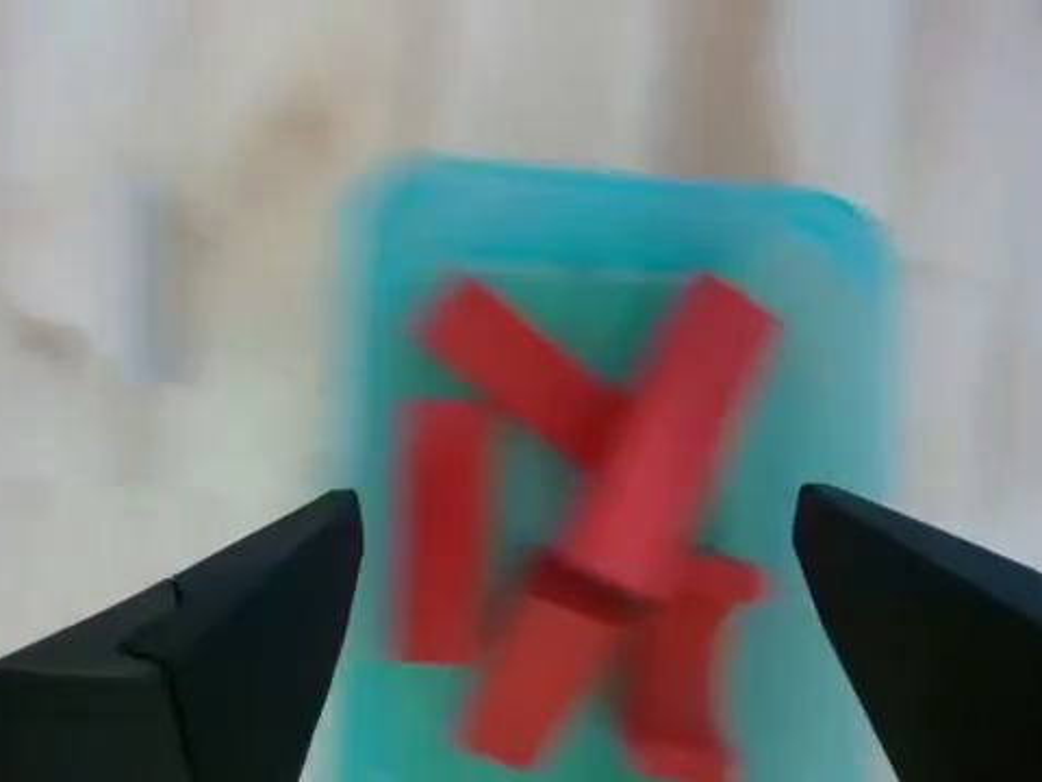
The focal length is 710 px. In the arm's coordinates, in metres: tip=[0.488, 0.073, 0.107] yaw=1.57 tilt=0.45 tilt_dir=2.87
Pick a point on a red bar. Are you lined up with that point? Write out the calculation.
Red bar: pixel (446, 487)
Going straight down, the gripper lands at: (504, 490)
Offset right in the picture ≈ -0.019 m
Offset up in the picture ≈ 0.001 m
Picture right, in the arm's axes = (cos(yaw), sin(yaw)) = (cos(1.57), sin(1.57)) = (0.001, 1.000)
Picture up, in the arm's axes = (-sin(yaw), cos(yaw)) = (-1.000, 0.001)
Move = offset right · picture right + offset up · picture up = -0.019 · (0.001, 1.000) + 0.001 · (-1.000, 0.001) = (-0.001, -0.019) m
Goal = tip + move = (0.488, 0.073) + (-0.001, -0.019) = (0.487, 0.054) m
Length of the move = √((-0.001)² + (-0.019)²) = 0.019 m
Lined up (within 0.02 m)? 0.019 < 0.02, so yes
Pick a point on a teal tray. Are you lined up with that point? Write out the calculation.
Teal tray: pixel (585, 240)
Going straight down, the gripper lands at: (504, 490)
Offset right in the picture ≈ 0.022 m
Offset up in the picture ≈ 0.073 m
Picture right, in the arm's axes = (cos(yaw), sin(yaw)) = (cos(1.57), sin(1.57)) = (0.001, 1.000)
Picture up, in the arm's axes = (-sin(yaw), cos(yaw)) = (-1.000, 0.001)
Move = offset right · picture right + offset up · picture up = 0.022 · (0.001, 1.000) + 0.073 · (-1.000, 0.001) = (-0.073, 0.022) m
Goal = tip + move = (0.488, 0.073) + (-0.073, 0.022) = (0.415, 0.095) m
Length of the move = √((-0.073)² + 0.022²) = 0.076 m
Lined up (within 0.02 m)? 0.076 ≥ 0.02, so no
